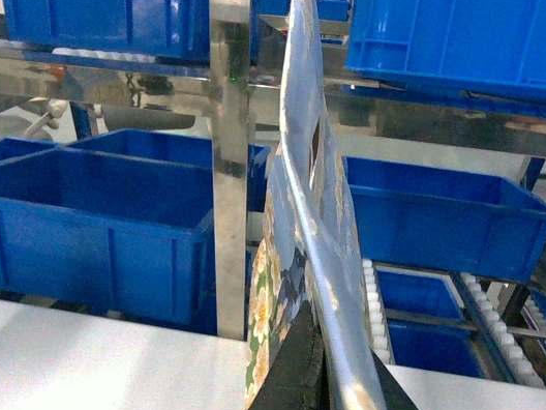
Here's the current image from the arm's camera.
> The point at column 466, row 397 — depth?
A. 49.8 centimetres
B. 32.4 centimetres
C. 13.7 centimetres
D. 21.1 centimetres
A
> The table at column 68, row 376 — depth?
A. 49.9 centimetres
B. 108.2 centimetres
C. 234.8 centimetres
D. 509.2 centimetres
A
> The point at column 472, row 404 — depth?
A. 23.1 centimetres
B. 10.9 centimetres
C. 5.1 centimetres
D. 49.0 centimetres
D
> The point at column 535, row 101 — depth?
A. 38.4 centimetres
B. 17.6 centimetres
A
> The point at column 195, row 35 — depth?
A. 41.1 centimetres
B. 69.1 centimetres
B
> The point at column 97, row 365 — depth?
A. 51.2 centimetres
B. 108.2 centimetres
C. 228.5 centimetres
A
